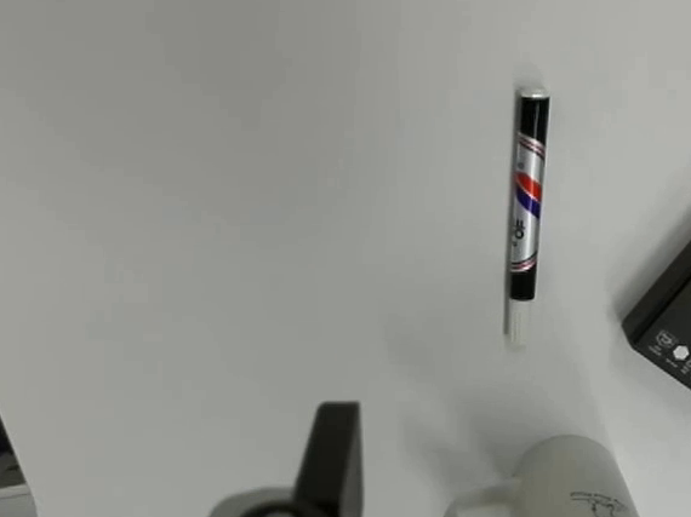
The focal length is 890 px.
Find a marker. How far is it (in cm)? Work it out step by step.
Location: (534, 99)
Edge pixels: (519, 346), (533, 87)
Span in pixels = sqrt((533 - 519)^2 + (346 - 87)^2) = 259 px
Actual span ≈ 14.9 cm
Depth = focal length * actual span / span in pixels = 890 * 14.9 / 259 = 51.2 cm
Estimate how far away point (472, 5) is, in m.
0.46
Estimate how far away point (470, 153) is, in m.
0.49
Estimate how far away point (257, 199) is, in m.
0.51
